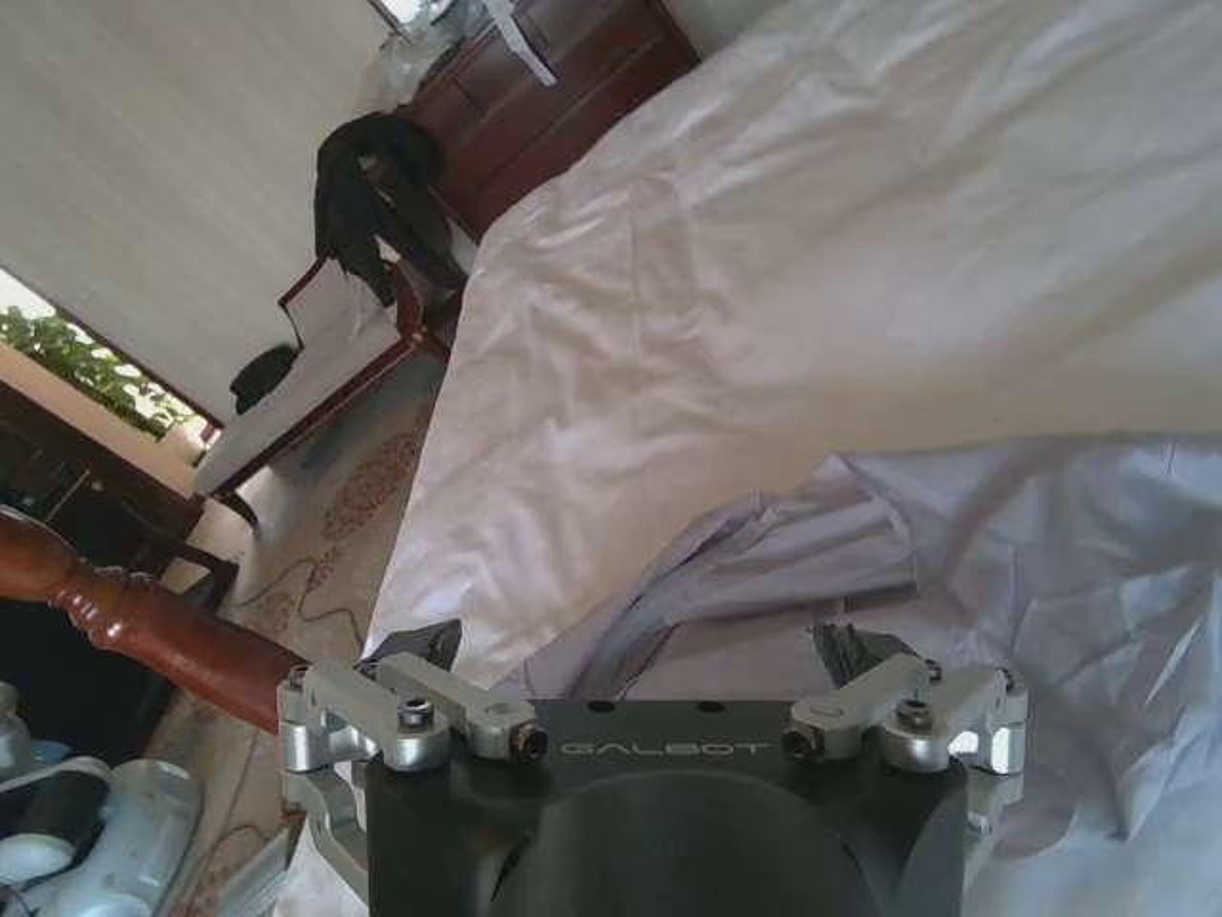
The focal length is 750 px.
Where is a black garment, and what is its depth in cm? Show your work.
Location: (358, 209)
Edges: (316, 219), (431, 201)
Size in the image = sqrt((431 - 316)^2 + (219 - 201)^2) = 116 px
True size: about 46.1 cm
Depth = focal length * true size / size in the image = 750 * 46.1 / 116 = 298.1 cm
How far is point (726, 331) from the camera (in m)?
0.76
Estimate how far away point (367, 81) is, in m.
2.96
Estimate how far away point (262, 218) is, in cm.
365.5
